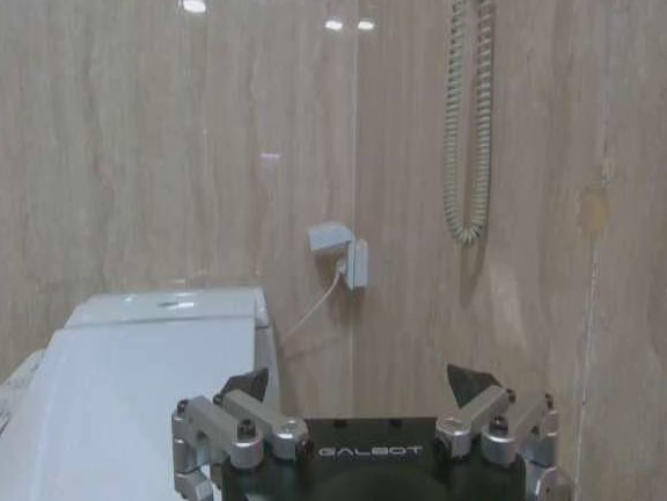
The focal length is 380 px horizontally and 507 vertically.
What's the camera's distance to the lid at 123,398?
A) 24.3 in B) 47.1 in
A
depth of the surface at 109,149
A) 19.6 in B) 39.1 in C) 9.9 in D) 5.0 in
B
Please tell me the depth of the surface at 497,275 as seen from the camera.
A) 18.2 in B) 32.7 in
A
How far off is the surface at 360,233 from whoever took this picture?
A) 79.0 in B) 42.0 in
B
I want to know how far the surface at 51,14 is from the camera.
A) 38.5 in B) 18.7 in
A
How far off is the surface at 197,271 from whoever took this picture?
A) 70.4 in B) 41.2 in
B
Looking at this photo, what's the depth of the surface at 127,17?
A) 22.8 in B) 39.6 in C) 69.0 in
B
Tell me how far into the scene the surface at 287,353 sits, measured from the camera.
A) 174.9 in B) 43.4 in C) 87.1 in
B
